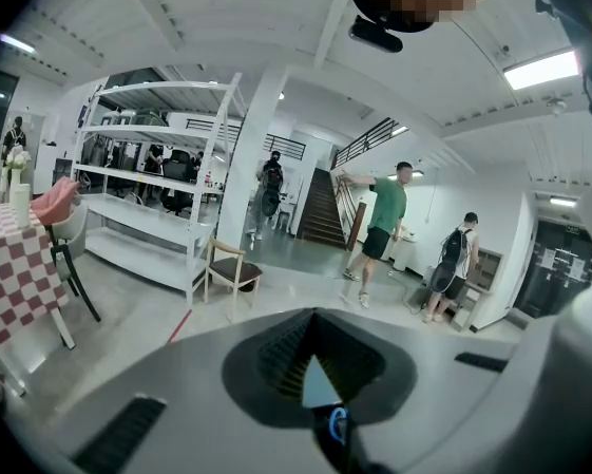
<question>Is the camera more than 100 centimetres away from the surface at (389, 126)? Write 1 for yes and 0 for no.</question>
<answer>1</answer>
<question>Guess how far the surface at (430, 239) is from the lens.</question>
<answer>270 centimetres from the camera.</answer>
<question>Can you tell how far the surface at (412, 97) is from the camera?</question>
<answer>The depth is 128 centimetres.</answer>
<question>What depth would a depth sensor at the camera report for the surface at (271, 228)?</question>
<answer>Looks like 394 centimetres.</answer>
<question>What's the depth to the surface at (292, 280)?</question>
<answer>I'd say 192 centimetres.</answer>
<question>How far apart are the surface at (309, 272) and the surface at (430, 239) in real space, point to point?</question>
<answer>It's about 281 centimetres.</answer>
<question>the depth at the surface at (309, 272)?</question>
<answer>About 195 centimetres from the camera.</answer>
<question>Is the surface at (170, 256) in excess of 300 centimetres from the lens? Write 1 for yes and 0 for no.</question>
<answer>0</answer>
